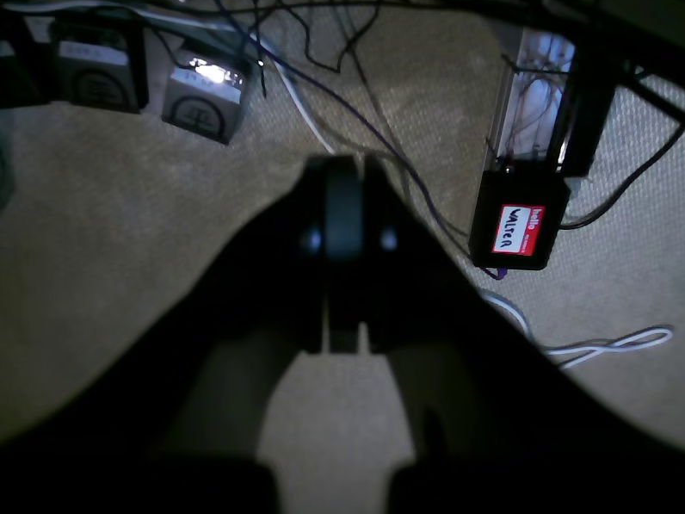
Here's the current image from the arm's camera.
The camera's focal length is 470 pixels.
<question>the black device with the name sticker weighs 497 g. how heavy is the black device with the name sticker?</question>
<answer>497 g</answer>
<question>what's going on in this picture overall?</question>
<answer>it's a dim view of a dark gripper reaching over a beige, fabric-like surface. there are small boxy devices with pale labelled faces at the upper left, and a black device with a name sticker and a clear section on the right. thin dark and white cables run loosely across the scene.</answer>
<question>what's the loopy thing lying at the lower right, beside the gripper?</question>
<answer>a thin white cable</answer>
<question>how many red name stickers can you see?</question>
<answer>just one</answer>
<question>What does the labelled black box located at (518, 229) measure across in cm? No need to be exact. Leave out the unit.</question>
<answer>11</answer>
